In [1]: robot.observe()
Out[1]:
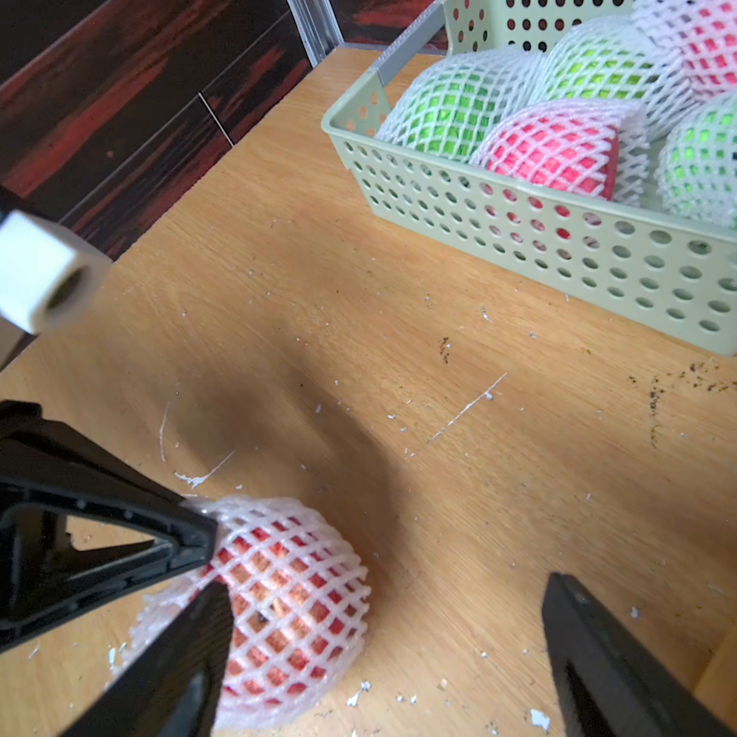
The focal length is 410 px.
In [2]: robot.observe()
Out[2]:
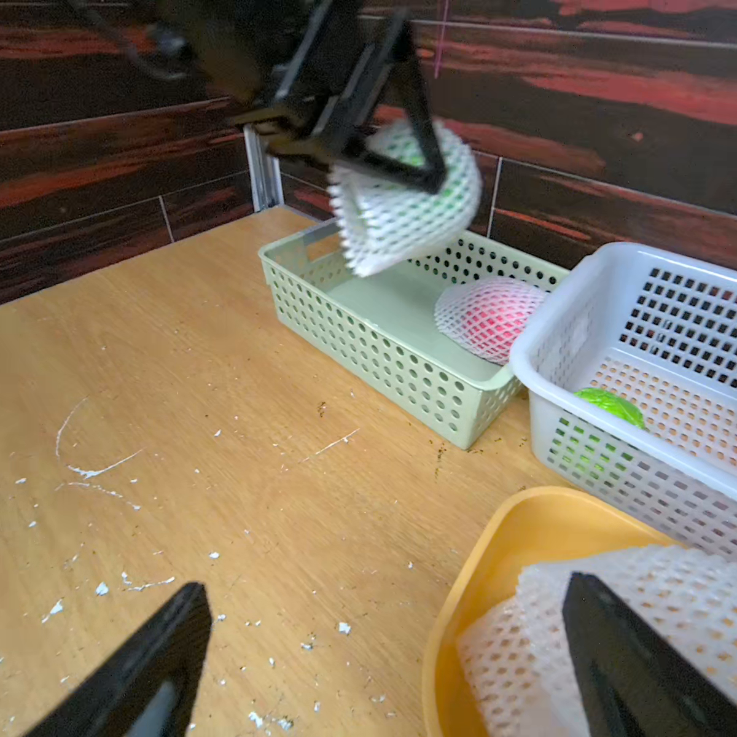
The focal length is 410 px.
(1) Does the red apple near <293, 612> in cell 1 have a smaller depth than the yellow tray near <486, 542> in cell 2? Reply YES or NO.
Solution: YES
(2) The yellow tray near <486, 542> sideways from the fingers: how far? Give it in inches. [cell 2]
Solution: right by 2.3 inches
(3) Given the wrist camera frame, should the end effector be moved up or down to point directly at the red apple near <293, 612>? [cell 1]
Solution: down
